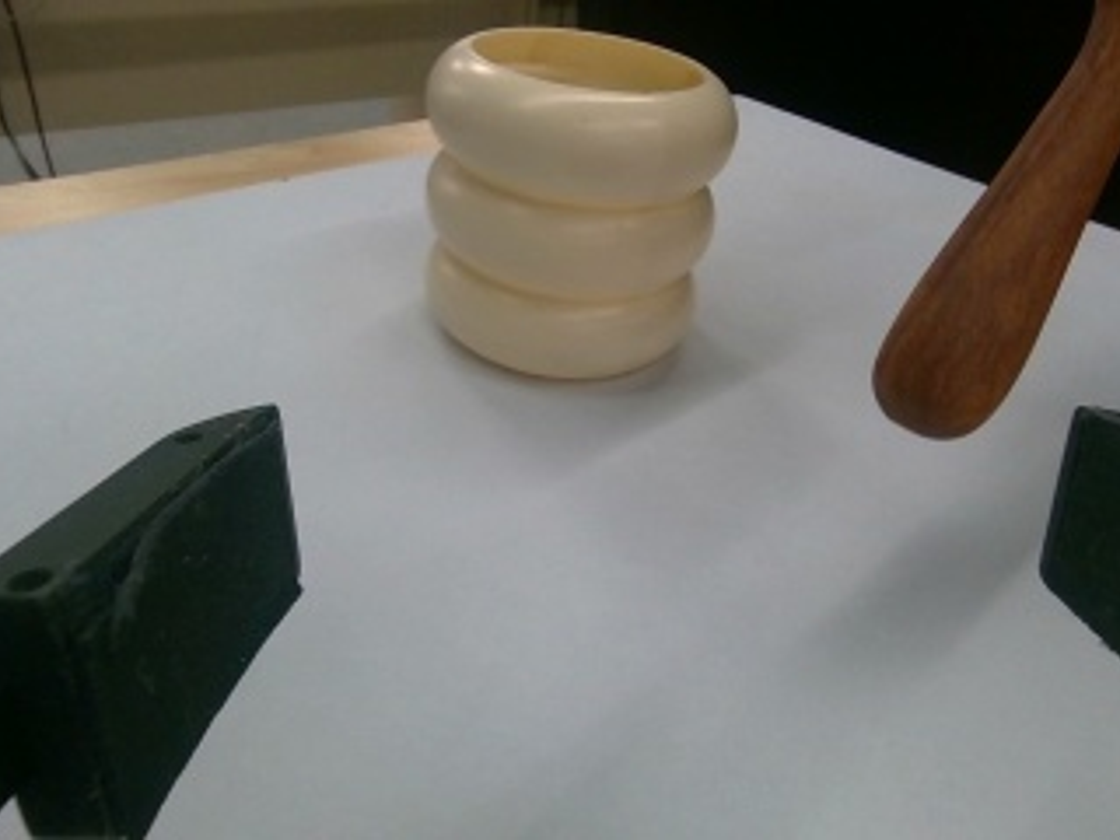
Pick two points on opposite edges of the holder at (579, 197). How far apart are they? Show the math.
True size ≈ 9.7 cm
Opposite edges: (428, 204), (712, 204)
Size in pixels = 712 - 428 = 284 px
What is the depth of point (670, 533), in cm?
22.5
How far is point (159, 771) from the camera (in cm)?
6.6
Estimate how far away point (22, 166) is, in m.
1.25
